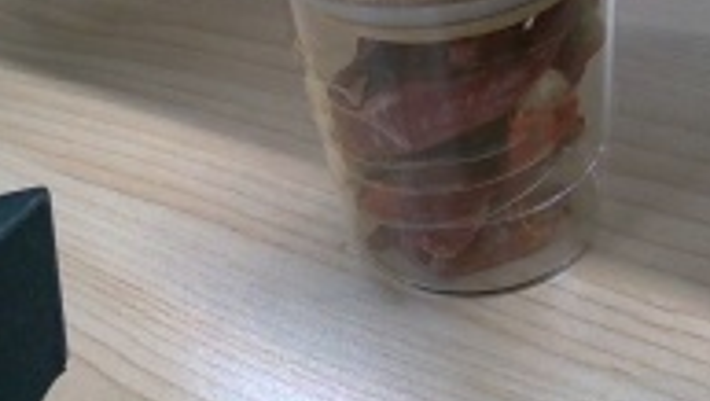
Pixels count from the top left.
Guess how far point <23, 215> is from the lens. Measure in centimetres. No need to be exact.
The depth is 9 cm.
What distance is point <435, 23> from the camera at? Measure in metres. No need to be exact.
Approximately 0.12 m.
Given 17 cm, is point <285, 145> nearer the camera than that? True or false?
False
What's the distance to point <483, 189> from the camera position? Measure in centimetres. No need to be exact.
Roughly 15 cm from the viewpoint.
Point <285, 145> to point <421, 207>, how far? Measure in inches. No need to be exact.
My estimate is 3 in.
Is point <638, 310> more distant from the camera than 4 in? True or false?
True
